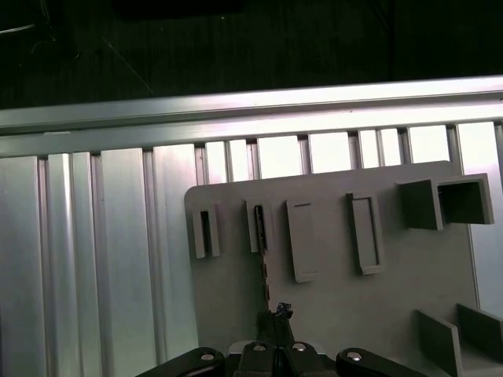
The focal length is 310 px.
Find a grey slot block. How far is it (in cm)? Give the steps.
Pixel: (364, 208)
Edges: (361, 194), (372, 273)
Size in pixels = sqrt((372 - 361)^2 + (273 - 194)^2) = 80 px
Physical size ≈ 5.6 cm
Depth = focal length * physical size / size in pixels = 310 * 5.6 / 80 = 21.7 cm
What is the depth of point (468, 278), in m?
0.231
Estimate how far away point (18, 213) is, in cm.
22.6
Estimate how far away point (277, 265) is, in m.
0.227
